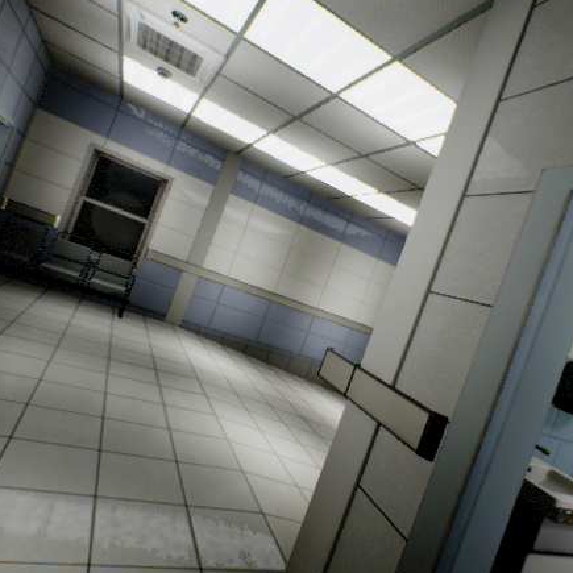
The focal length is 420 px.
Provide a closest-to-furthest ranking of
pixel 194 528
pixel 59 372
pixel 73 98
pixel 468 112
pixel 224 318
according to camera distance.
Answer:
pixel 468 112, pixel 194 528, pixel 59 372, pixel 73 98, pixel 224 318

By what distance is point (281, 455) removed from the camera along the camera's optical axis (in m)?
3.87

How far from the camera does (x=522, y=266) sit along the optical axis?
153cm

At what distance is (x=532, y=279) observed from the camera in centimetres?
147

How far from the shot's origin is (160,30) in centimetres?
404

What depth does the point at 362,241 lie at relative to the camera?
895cm

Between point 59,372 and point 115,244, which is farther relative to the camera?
point 115,244

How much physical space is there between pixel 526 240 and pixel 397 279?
2.40ft

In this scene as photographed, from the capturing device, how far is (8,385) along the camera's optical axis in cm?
325

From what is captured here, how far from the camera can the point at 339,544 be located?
1971 mm

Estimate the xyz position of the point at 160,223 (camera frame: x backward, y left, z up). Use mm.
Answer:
(-7489, 2176, 1107)

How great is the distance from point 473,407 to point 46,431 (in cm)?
261

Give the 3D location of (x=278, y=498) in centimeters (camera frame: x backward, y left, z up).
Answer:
(-300, 5, -150)

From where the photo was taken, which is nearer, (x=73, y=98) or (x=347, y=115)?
(x=347, y=115)

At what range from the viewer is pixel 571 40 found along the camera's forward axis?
5.55 ft

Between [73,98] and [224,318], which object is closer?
[73,98]

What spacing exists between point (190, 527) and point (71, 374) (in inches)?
83.4

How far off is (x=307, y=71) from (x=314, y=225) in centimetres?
475

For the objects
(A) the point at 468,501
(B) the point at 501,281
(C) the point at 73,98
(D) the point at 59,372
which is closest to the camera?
(A) the point at 468,501

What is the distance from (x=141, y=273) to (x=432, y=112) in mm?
5560

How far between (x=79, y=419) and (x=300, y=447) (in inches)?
85.4

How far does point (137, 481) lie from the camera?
259 cm

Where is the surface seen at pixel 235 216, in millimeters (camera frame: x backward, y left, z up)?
(-7924, 930, 1307)
